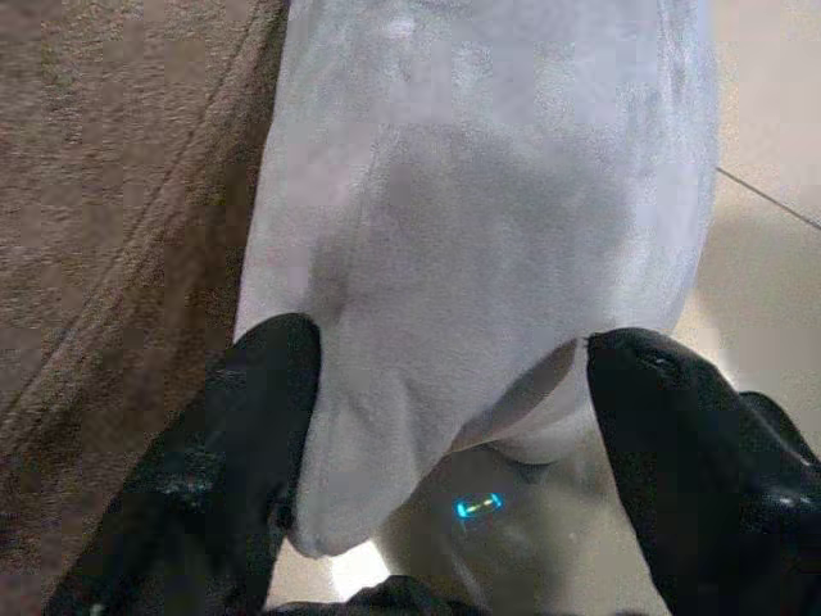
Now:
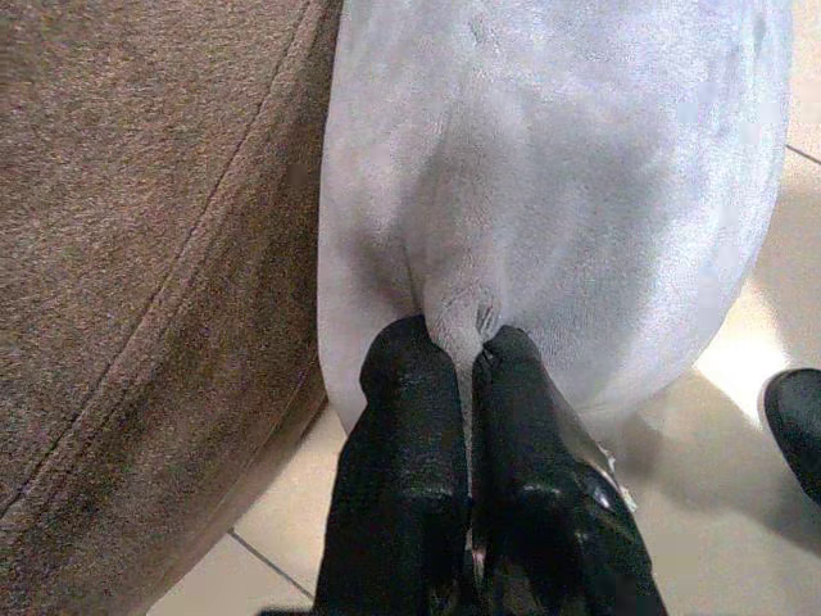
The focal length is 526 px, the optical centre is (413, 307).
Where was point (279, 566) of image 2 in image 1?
hidden
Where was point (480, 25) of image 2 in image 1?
[409, 65]
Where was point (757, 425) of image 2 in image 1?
hidden
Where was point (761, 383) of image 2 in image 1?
hidden
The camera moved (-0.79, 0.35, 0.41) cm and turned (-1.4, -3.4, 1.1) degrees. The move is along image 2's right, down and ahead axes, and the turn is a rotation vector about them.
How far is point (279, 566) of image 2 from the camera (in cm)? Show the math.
Match in image 1: hidden, so can't triangulate
Depth by eye ≈ 48.7 cm
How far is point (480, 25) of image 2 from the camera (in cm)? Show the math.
Match in image 1: (409, 65)
Lens distortion: small
Corrected for the turn = (409, 65) rotated by (1.4, 3.4, -1.1) degrees = (436, 49)
Parallax in x = 436 − 480 = -44 px
Pixels from centre = 436 − 413 = 23 px
Depth = (focal length × move right − pixels from centre × move ahead) ÷ parallax = (526 × (-0.79) − 23 × 0.41) ÷ (-44) = (-415.54 − 9.43) ÷ (-44) = -424.97 ÷ (-44) = 9.7 cm
